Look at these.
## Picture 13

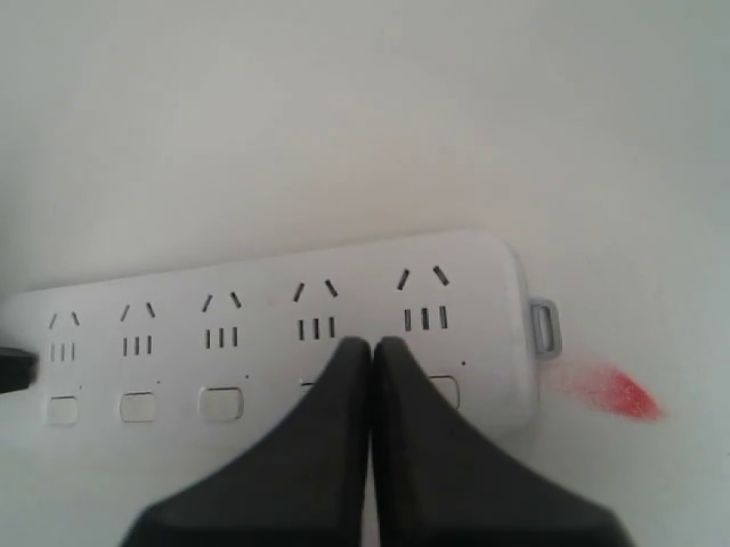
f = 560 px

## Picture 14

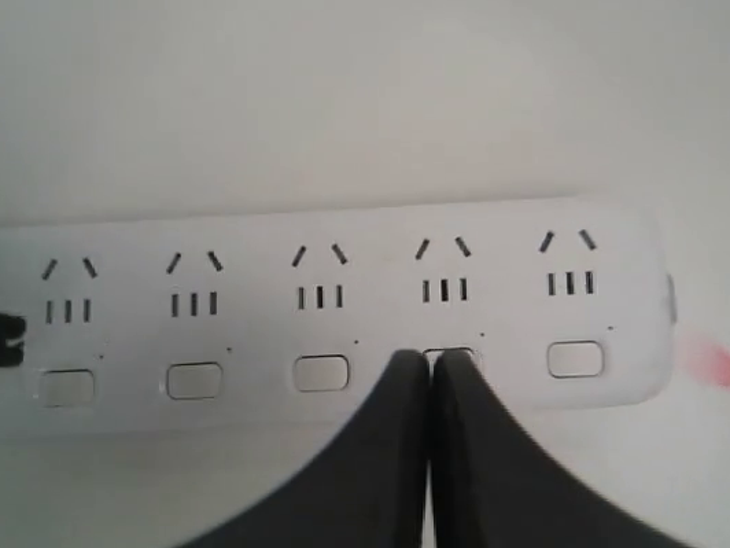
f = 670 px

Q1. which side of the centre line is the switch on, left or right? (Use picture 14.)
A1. right

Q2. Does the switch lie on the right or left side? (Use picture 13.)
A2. left

